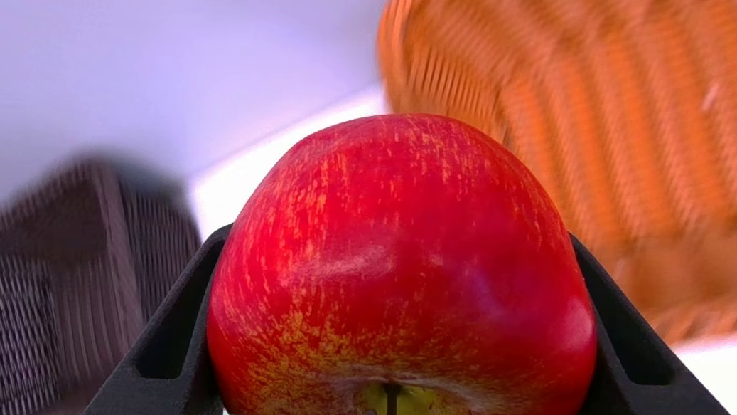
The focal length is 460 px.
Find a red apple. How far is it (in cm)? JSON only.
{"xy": [402, 337], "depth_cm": 6.4}
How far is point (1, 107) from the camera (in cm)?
27.0
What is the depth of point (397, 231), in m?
0.063
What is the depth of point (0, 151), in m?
0.314
